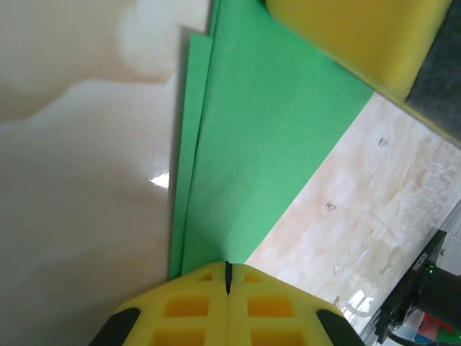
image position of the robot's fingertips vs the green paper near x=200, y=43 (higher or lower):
lower
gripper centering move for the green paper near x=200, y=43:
6 mm left; 71 mm up
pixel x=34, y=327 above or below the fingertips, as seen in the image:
below
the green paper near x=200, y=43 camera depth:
62 mm
